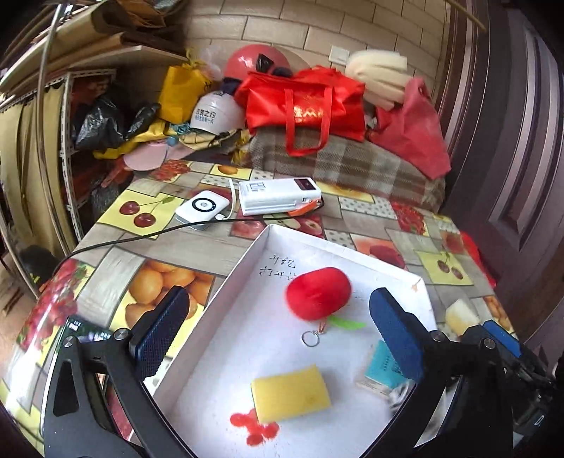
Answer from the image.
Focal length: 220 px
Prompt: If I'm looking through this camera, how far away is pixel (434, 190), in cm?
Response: 62.1cm

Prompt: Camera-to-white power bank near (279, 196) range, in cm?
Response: 38.1cm

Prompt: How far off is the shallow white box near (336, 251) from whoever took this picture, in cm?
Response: 29.3cm

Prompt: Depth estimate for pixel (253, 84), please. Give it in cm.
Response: 54.8cm

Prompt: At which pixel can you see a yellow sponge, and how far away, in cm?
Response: (291, 393), 13.3cm

